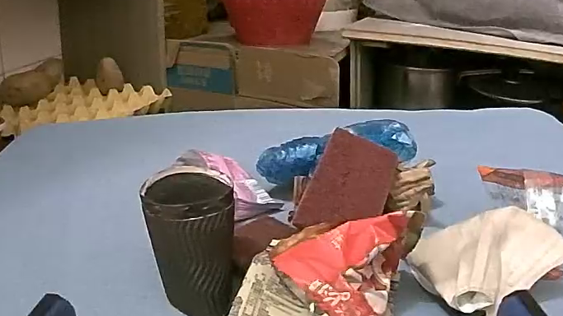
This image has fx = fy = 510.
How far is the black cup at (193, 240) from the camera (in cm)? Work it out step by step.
Real size ~ 5.1 cm
Endpoints: (150, 243), (233, 238)
Size in the image = sqrt((233 - 150)**2 + (243 - 238)**2) = 83 px
Depth = focal length * real size / size in the image = 510 * 5.1 / 83 = 31.3 cm
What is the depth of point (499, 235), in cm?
31.0
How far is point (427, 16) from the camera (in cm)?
108.6
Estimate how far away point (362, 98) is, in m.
1.04
